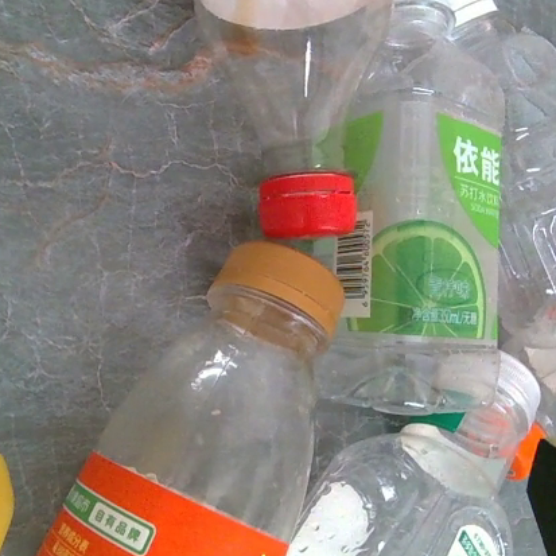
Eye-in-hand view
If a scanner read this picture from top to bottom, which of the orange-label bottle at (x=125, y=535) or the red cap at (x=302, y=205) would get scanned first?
the red cap
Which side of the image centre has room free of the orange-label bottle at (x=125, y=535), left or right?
right
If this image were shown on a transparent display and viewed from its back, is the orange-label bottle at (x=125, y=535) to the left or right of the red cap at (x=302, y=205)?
right
